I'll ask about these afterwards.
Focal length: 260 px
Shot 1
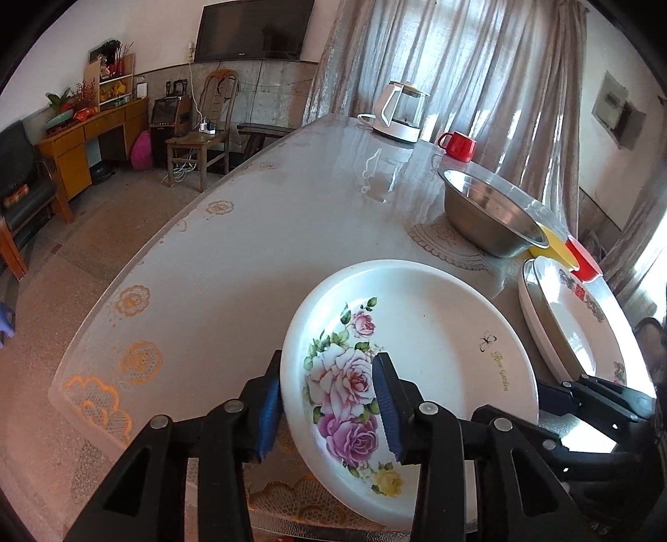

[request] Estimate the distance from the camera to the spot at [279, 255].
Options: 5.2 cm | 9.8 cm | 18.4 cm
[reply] 18.4 cm
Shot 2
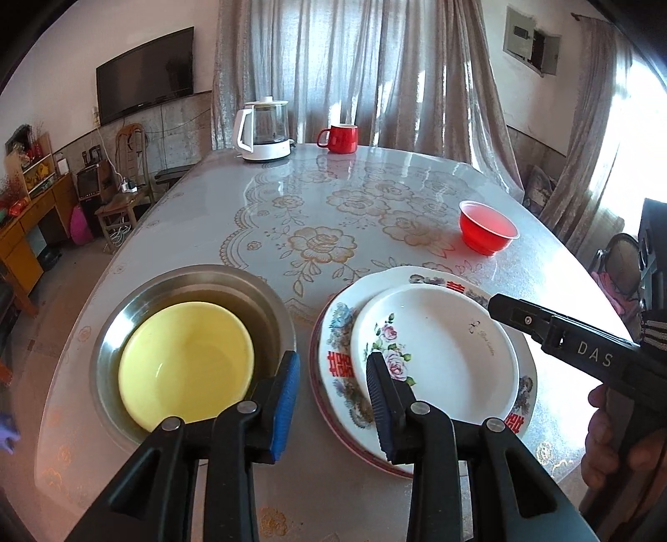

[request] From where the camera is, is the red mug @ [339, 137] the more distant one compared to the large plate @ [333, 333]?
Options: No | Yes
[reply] Yes
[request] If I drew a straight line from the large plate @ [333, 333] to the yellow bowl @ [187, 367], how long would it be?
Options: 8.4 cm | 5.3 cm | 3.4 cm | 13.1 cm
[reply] 13.1 cm
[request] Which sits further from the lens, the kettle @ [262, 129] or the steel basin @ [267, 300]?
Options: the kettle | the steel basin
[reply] the kettle
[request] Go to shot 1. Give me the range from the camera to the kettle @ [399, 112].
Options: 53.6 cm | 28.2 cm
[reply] 53.6 cm
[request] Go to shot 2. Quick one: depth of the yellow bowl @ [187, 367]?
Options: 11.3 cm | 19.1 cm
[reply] 19.1 cm
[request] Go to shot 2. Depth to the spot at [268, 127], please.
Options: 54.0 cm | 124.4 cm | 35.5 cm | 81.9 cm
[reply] 54.0 cm
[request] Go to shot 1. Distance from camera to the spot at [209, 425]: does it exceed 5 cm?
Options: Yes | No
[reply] Yes
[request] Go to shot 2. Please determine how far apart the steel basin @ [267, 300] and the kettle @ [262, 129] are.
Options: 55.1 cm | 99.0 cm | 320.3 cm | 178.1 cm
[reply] 55.1 cm
